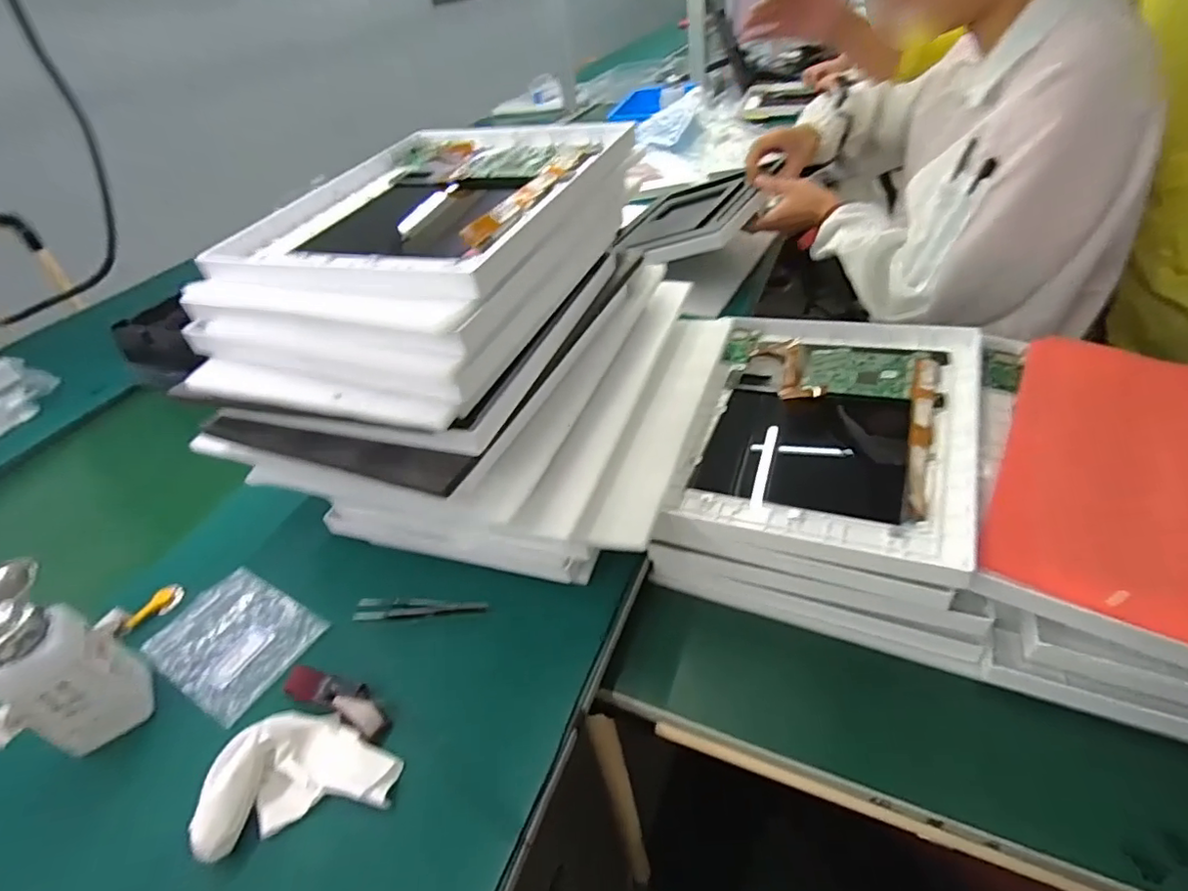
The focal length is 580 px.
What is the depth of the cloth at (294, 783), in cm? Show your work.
Edge pixels: (188, 829), (403, 761)
True span across the view ~ 15.1 cm
Span in the image = sqrt((403 - 188)**2 + (829 - 761)**2) = 225 px
Distance from the camera = focal length * true span / span in the image = 580 * 15.1 / 225 = 38.9 cm
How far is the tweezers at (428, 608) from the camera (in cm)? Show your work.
Edge pixels: (355, 610), (487, 610)
True span across the view ~ 11.1 cm
Span in the image = 487 - 355 = 132 px
Distance from the camera = focal length * true span / span in the image = 580 * 11.1 / 132 = 48.8 cm
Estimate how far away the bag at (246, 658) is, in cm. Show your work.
Edge pixels: (181, 693), (283, 592)
True span across the view ~ 12.2 cm
Span in the image = sqrt((283 - 181)**2 + (693 - 592)**2) = 144 px
Distance from the camera = focal length * true span / span in the image = 580 * 12.2 / 144 = 49.1 cm
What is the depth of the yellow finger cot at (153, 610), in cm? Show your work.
Edge pixels: (121, 635), (181, 587)
True span across the view ~ 7.0 cm
Span in the image = sqrt((181 - 121)**2 + (635 - 587)**2) = 77 px
Distance from the camera = focal length * true span / span in the image = 580 * 7.0 / 77 = 52.7 cm
